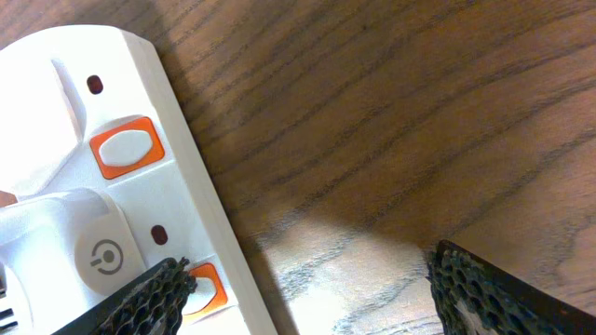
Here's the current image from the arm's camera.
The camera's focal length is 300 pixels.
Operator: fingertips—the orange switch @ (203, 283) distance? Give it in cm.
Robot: Estimated at 3.3 cm.
